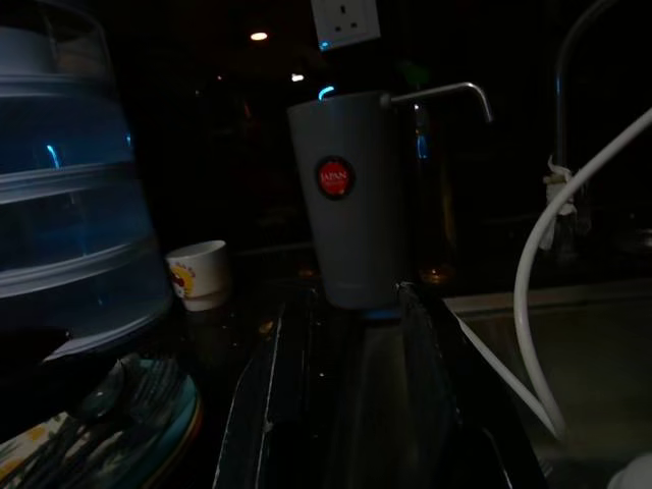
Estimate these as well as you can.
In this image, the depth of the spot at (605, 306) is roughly 17 inches.
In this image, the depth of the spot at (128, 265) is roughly 21 inches.
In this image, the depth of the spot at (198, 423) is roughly 12 inches.
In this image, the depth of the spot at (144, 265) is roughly 22 inches.
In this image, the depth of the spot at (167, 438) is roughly 11 inches.
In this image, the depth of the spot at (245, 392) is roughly 3 inches.
